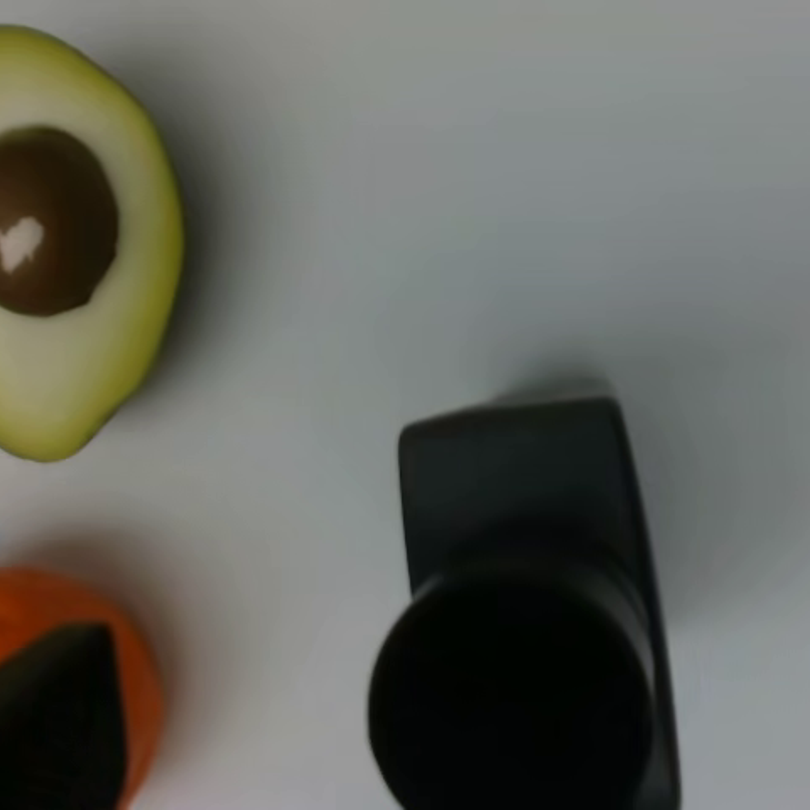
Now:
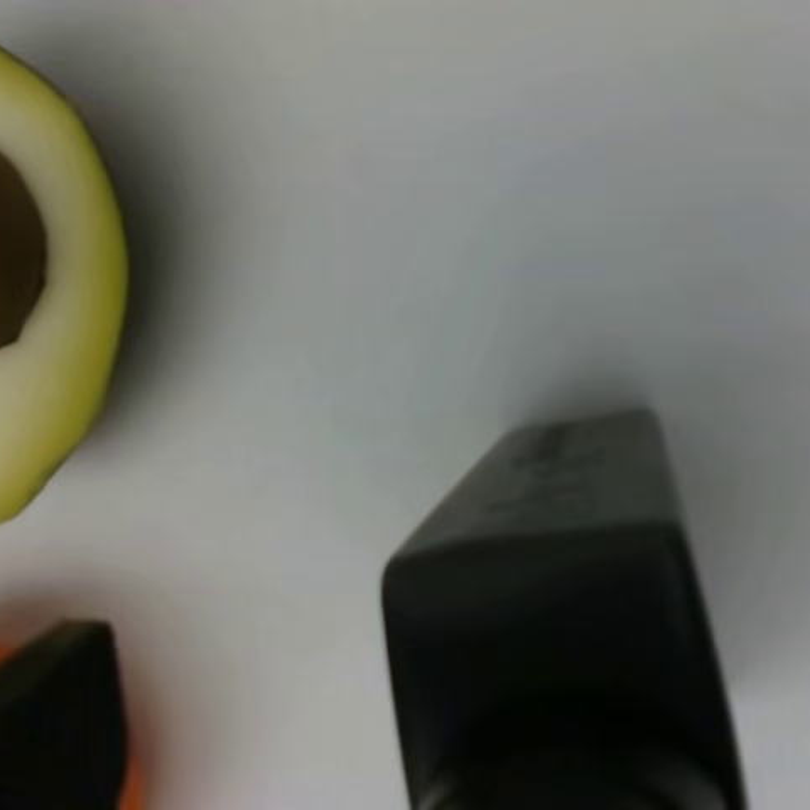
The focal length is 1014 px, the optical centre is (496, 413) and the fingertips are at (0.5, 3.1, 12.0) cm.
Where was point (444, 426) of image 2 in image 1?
[437, 396]
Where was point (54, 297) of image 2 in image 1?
[121, 269]
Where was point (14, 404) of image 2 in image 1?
[80, 357]
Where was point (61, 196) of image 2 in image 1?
[132, 184]
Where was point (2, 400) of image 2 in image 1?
[70, 354]
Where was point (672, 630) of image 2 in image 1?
[605, 469]
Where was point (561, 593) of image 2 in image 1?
[527, 443]
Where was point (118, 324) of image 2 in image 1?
[172, 296]
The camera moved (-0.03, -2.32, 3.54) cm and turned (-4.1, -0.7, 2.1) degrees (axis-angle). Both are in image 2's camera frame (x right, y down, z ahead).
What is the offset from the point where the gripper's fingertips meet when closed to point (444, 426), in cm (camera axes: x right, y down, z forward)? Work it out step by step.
Same point in image 1: (437, 396)
Lens distortion: small
Corrected for the turn = (437, 396) rotated by (4.1, 0.7, -2.1) degrees = (447, 325)
Parallax in y = 325 - 426 = -101 px
Pixels from centre = 325 - 413 = -88 px
Depth = (focal length · move down - pixels from centre · move ahead) / parallax = (1014 · (-2.32) - (-88) · 3.54) / (-101) = (-2352.48 - (-311.52)) / (-101) = -2040.96 / (-101) = 20.2 cm
Right of the camera = (x - centre x) · depth / focal length = (444 - 496) · 20.2 / 1014 = -1.0 cm
Down from the camera = (y - centre y) · depth / focal length = (426 - 413) · 20.2 / 1014 = 0.3 cm
From the fingertips = (right, down, depth) - fingertips = (-1.0, 0.3, 20.2) - (0.5, 3.1, 12.0) = (-1.5, -2.8, 8.2) cm
Would closing now pinch that exact spot? no
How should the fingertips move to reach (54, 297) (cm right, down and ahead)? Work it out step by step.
Same point in image 1: (121, 269)
Lens distortion: small
Corrected for the turn = (121, 269) rotated by (4.1, 0.7, -2.1) degrees = (124, 209)
Parallax in y = 209 - 297 = -88 px
Pixels from centre = 209 - 413 = -204 px
Depth = (focal length · move down - pixels from centre · move ahead) / parallax = (1014 · (-2.32) - (-204) · 3.54) / (-88) = (-2352.48 - (-722.16)) / (-88) = -1630.32 / (-88) = 18.5 cm
Right of the camera = (x - centre x) · depth / focal length = (54 - 496) · 18.5 / 1014 = -8.1 cm
Down from the camera = (y - centre y) · depth / focal length = (297 - 413) · 18.5 / 1014 = -2.1 cm
From the fingertips = (right, down, depth) - fingertips = (-8.1, -2.1, 18.5) - (0.5, 3.1, 12.0) = (-8.6, -5.2, 6.5) cm
Would closing now pinch that exact spot? no
